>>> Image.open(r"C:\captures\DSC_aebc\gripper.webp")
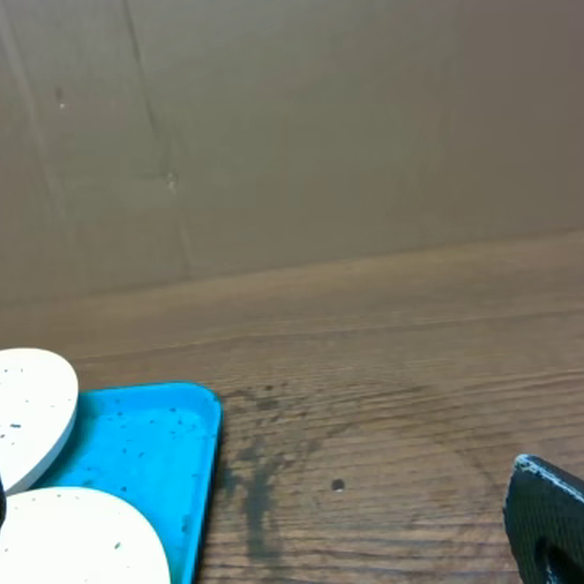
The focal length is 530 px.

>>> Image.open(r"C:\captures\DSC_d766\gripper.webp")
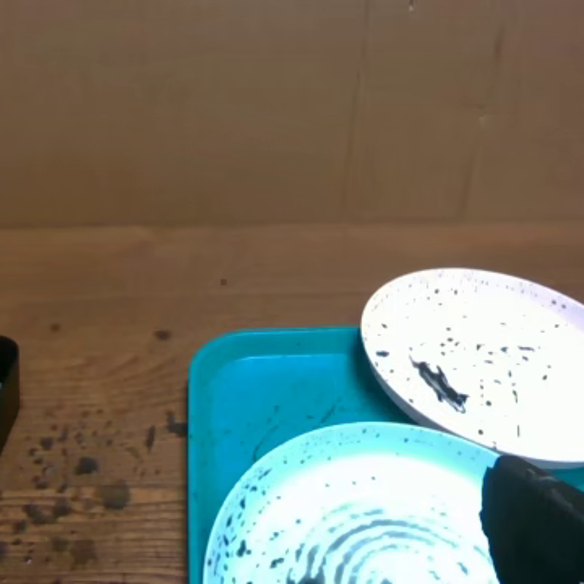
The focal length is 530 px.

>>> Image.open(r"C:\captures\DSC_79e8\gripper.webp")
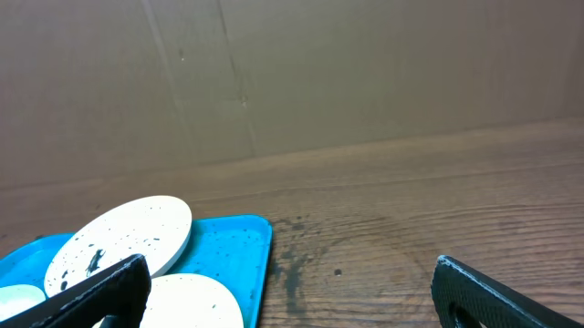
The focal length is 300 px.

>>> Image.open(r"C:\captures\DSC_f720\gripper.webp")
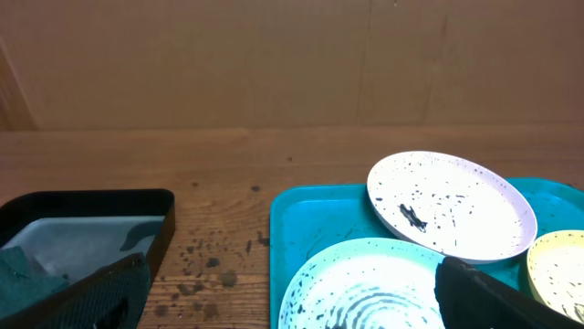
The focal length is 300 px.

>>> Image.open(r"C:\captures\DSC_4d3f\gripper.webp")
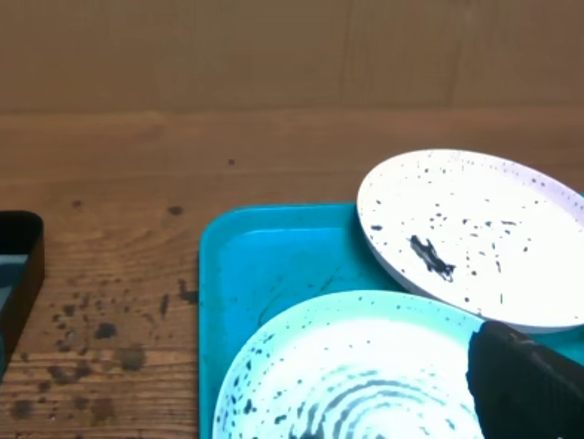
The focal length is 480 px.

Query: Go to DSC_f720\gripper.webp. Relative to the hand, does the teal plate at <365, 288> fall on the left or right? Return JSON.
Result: {"value": "right"}
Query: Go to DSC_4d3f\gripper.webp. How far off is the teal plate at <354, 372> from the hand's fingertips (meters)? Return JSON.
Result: {"value_m": 0.207}
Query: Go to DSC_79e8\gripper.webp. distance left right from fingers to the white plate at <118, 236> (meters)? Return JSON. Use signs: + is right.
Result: {"right_m": -0.252}
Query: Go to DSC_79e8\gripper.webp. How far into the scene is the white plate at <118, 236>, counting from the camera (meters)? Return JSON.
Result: {"value_m": 0.431}
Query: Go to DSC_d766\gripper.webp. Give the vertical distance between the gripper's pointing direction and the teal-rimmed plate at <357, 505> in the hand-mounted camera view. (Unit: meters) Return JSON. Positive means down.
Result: {"down_m": 0.149}
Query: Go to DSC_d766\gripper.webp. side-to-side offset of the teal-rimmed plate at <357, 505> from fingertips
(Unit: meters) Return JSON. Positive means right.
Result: {"right_m": 0.068}
